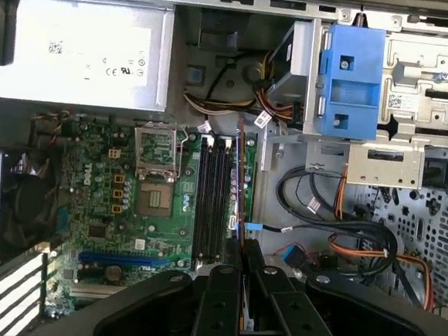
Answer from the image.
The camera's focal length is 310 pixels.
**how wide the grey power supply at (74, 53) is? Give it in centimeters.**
7.7

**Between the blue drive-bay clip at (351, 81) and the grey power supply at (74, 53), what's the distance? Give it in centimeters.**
20.7

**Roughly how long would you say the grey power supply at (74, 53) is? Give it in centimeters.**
11.7

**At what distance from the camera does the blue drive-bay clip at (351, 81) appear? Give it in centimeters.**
22.5

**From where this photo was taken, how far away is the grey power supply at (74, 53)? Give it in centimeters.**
22.7

